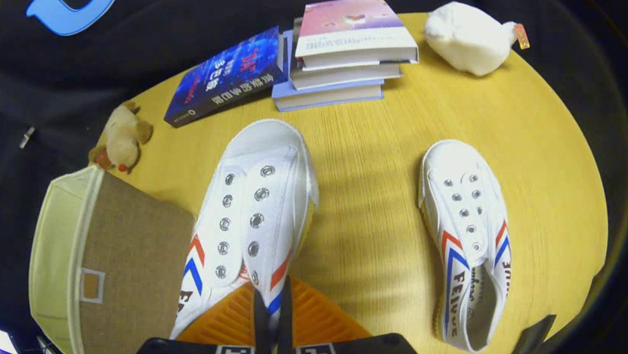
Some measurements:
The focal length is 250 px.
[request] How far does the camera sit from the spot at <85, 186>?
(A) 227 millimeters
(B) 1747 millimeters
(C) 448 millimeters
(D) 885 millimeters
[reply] (A) 227 millimeters
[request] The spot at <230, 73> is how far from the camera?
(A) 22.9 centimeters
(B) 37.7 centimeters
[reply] (B) 37.7 centimeters
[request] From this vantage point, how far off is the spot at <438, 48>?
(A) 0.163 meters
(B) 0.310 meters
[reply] (B) 0.310 meters
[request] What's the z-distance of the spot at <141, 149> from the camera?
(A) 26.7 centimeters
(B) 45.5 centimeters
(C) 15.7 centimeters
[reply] (B) 45.5 centimeters
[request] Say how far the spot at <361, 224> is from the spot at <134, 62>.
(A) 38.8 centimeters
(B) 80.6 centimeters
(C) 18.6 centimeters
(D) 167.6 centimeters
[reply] (B) 80.6 centimeters
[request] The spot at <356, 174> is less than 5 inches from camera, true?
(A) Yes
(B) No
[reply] (B) No
